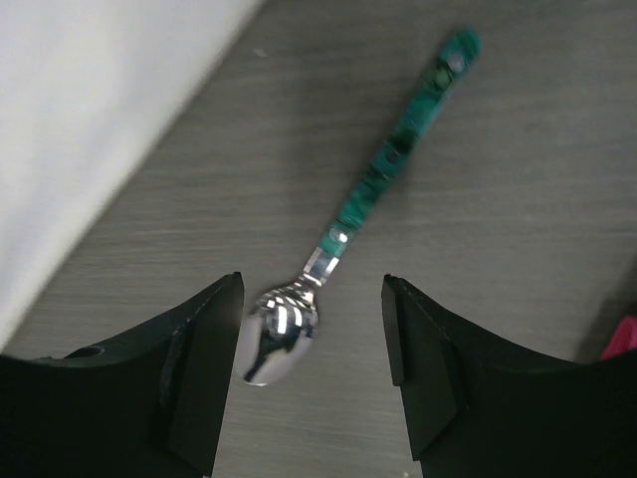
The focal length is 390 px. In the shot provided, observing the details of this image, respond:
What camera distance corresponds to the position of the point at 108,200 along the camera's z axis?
0.224 meters

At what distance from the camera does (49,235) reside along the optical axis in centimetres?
24.5

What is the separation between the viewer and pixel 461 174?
0.585ft

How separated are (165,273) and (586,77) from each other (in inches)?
9.22

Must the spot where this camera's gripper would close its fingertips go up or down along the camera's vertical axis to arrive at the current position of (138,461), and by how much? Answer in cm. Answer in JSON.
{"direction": "down", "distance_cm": 2.3}

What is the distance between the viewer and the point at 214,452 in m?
0.110

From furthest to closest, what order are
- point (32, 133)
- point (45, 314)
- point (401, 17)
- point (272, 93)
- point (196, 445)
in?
point (45, 314)
point (32, 133)
point (272, 93)
point (401, 17)
point (196, 445)

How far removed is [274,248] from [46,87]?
14.6cm

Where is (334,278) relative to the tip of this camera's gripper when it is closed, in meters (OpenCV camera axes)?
(0.011, 0.004, 0.066)

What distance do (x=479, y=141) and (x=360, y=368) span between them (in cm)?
14.7

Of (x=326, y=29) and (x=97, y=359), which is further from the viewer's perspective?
(x=326, y=29)

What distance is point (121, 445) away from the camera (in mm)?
64

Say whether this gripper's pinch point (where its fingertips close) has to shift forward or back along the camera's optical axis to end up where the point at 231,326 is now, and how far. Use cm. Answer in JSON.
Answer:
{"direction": "back", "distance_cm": 2.2}

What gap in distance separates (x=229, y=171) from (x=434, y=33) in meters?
0.114

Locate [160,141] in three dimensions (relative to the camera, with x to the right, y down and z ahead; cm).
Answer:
(-8.3, -5.0, 20.2)

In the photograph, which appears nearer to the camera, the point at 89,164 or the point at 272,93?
the point at 272,93

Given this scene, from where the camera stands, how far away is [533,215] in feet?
0.588

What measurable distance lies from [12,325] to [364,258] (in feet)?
0.898

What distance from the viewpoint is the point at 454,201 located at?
184 millimetres

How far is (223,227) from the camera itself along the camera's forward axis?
216 mm

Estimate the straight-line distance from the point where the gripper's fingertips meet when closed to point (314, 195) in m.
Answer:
0.063

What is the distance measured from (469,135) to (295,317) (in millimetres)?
127

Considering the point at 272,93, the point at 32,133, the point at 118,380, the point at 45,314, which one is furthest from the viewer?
the point at 45,314

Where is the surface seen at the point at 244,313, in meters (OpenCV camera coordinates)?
(-0.045, 0.045, 0.234)

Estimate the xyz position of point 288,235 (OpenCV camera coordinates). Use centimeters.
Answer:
(-1.7, -0.2, 21.0)

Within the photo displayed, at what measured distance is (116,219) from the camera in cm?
22.9

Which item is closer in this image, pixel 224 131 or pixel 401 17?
pixel 401 17
